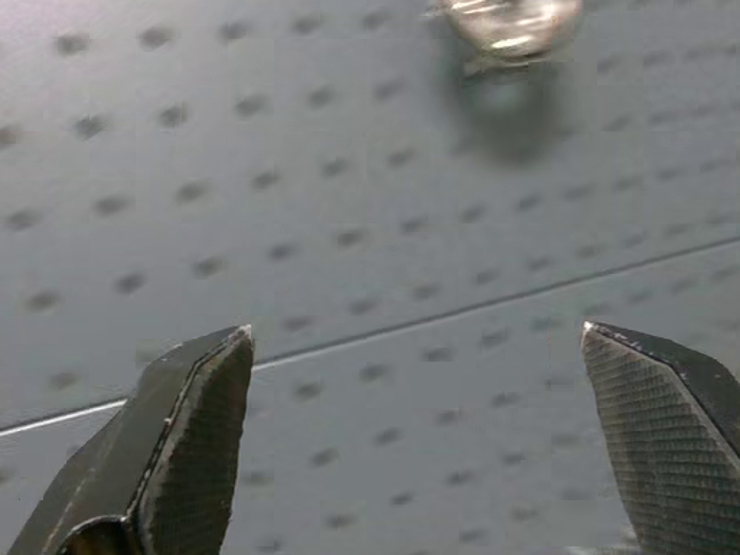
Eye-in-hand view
<question>Work out how far the spot at <456, 55> is from the camera's viewpoint.</question>
<answer>about 23.0 cm</answer>
<question>What is the depth value of the spot at <230, 46>?</question>
<answer>about 20.4 cm</answer>
<question>The spot at <525, 54> vs the spot at <156, 405>: is the first one nearer the camera?</question>
<answer>nope</answer>
<question>What's the distance to the spot at <172, 309> from the camera position?</question>
<answer>about 20.0 cm</answer>
<question>Estimate the true distance between the spot at <456, 55> and the spot at <156, 405>.</question>
<answer>about 19.9 cm</answer>
<question>depth of the spot at <339, 361></question>
<answer>about 22.0 cm</answer>
<question>Where along the depth axis is the spot at <440, 113>, counting from the camera?</question>
<answer>about 22.9 cm</answer>
